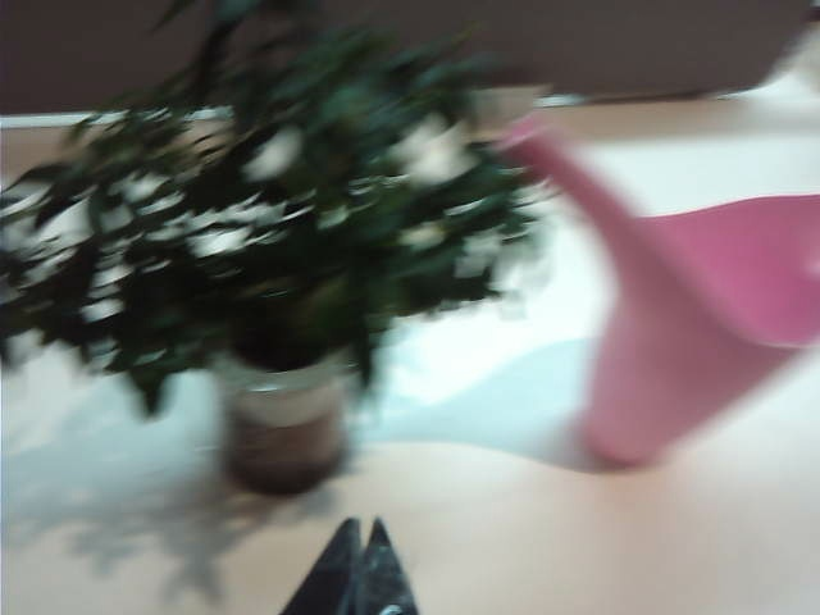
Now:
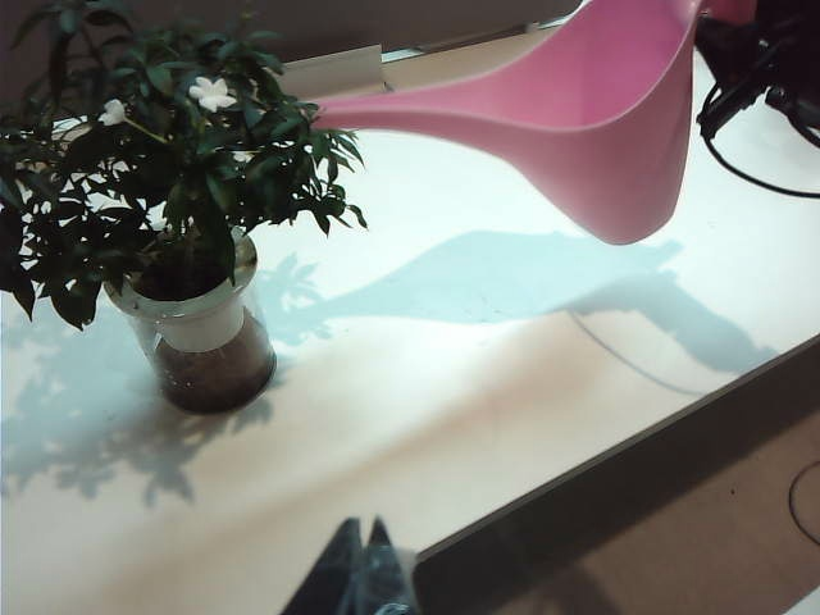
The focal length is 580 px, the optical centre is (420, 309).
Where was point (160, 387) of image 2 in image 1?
[223, 444]
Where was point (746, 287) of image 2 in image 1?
out of view
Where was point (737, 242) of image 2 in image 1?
out of view
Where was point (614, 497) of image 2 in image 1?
out of view
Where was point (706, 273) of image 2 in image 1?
out of view
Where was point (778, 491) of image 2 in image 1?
out of view
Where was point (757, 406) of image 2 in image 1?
out of view
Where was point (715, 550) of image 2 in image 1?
out of view
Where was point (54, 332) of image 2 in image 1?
hidden
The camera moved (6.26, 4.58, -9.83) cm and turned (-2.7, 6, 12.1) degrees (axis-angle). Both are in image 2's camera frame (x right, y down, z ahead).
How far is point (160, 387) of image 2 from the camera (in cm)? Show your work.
Match in image 1: (223, 444)
Lens distortion: small
Corrected for the turn = (223, 444) rotated by (2.7, -6, -12.1) degrees = (187, 466)
Disparity in y = 466 − 387 = 79 px
Pixels from centre = 466 − 309 = 157 px
Depth = (focal length × move down − pixels from centre × move ahead) / disparity = (580 × 4.58 − 157 × (-9.83)) / 79 = (2656.4 − (-1543.31)) / 79 = 4199.71 / 79 = 53.2 cm
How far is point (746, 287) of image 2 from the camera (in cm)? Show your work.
Match in image 1: out of view, so can't triangulate
Depth by eye ≈ 65.2 cm
